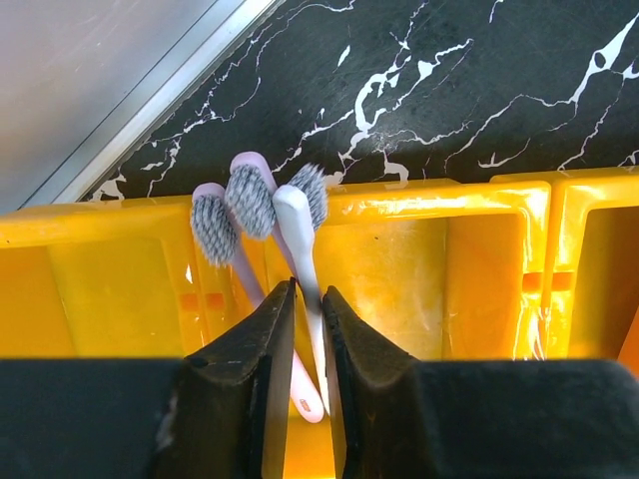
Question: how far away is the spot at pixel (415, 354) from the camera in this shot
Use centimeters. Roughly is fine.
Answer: 23 cm

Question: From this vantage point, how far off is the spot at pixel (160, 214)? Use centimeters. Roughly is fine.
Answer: 13 cm

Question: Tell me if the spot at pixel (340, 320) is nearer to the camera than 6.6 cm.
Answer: no

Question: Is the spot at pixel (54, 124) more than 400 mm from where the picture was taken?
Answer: no

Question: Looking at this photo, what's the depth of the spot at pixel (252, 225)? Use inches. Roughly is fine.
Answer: 4 in

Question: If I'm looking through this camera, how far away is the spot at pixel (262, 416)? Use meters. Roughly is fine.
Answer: 0.06 m

